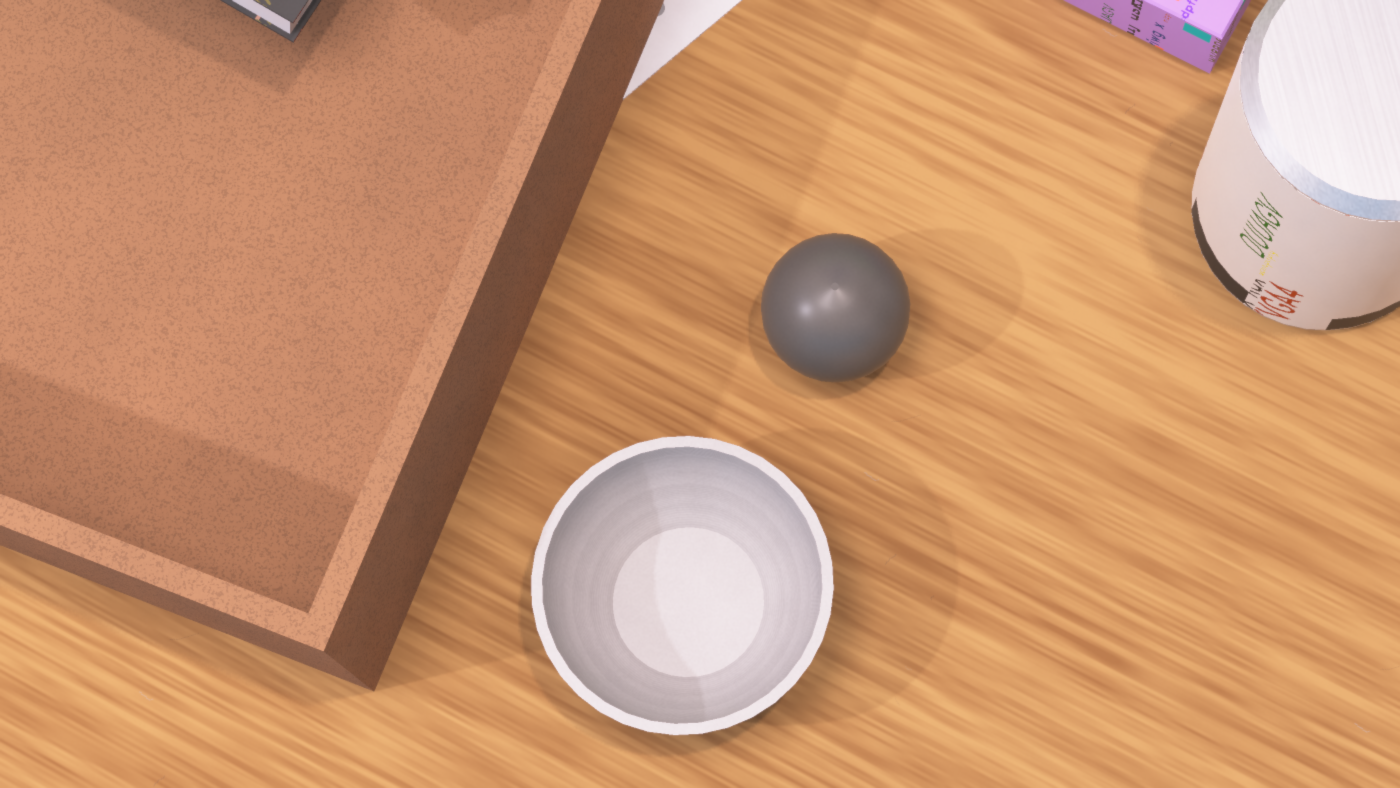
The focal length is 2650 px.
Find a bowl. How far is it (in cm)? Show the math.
Pixel: (682, 585)
Endpoints: (531, 585), (832, 585)
Size in pixels = 832 - 531 = 301 px
True size: about 8.3 cm
Depth = focal length * true size / size in pixels = 2650 * 8.3 / 301 = 73.1 cm
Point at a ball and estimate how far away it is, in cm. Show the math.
Pixel: (835, 307)
Endpoints: (835, 233), (835, 382)
Size in pixels = 382 - 233 = 149 px
True size: about 4.2 cm
Depth = focal length * true size / size in pixels = 2650 * 4.2 / 149 = 74.7 cm
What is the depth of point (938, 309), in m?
0.778
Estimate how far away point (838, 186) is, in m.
0.790
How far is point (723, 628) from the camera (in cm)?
75.4
